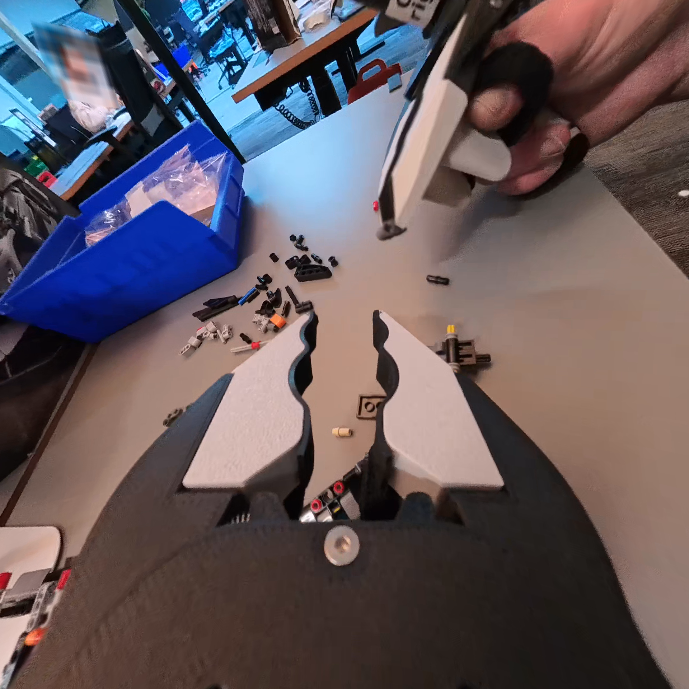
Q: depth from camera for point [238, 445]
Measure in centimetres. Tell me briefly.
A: The camera sees point [238, 445] at a depth of 7.1 centimetres.
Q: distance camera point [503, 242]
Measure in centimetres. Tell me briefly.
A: The camera sees point [503, 242] at a depth of 21.1 centimetres.
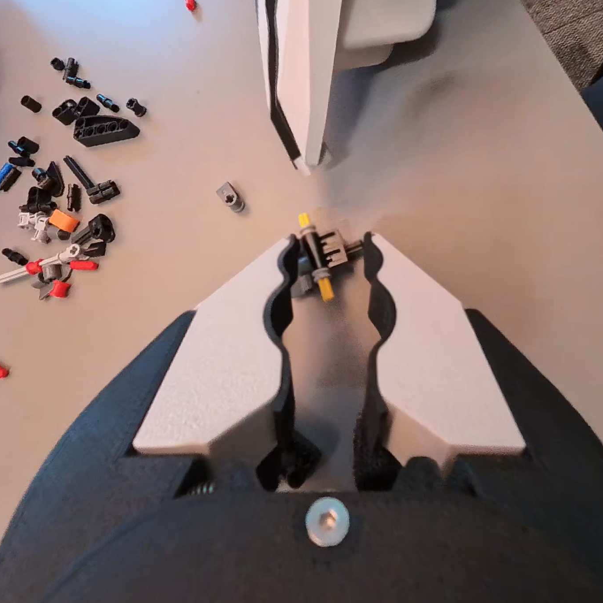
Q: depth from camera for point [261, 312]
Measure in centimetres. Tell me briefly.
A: The camera sees point [261, 312] at a depth of 9.4 centimetres.
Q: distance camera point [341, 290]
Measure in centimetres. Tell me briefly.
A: The camera sees point [341, 290] at a depth of 15.7 centimetres.
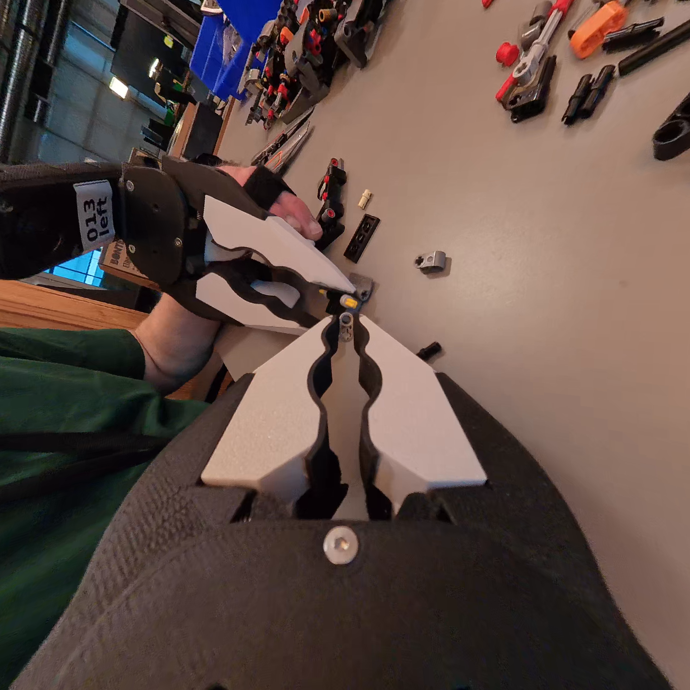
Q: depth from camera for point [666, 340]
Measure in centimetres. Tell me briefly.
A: The camera sees point [666, 340] at a depth of 8.4 centimetres.
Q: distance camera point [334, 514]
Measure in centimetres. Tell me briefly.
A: The camera sees point [334, 514] at a depth of 16.2 centimetres.
